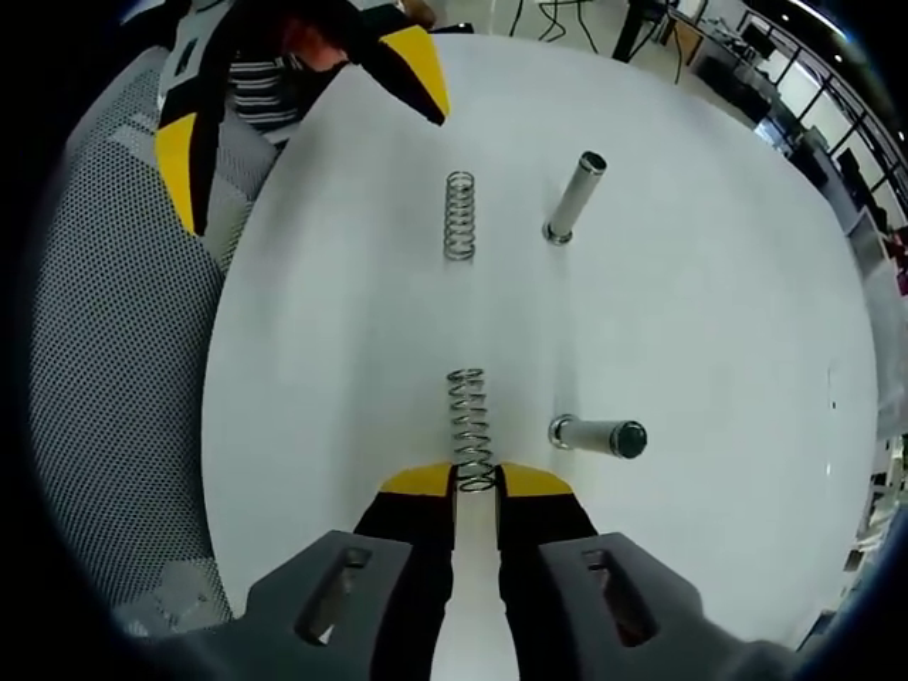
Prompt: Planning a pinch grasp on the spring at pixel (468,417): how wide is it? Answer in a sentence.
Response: The breadth of the spring at pixel (468,417) is about 0.017 meters.

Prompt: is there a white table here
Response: Yes.

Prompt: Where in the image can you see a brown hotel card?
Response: I don't see a brown hotel card.

